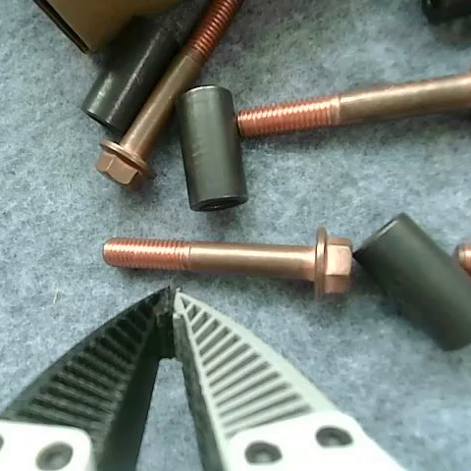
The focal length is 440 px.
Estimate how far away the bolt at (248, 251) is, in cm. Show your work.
Real size: about 6.2 cm
Opposite edges: (147, 238), (351, 265)
Size in the image = sqrt((351 - 147)^2 + (265 - 238)^2) = 206 px
Distance from the camera = focal length * real size / size in the image = 440 * 6.2 / 206 = 13.2 cm
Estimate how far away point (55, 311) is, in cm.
15.2
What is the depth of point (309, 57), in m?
0.141
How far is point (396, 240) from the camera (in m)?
0.116
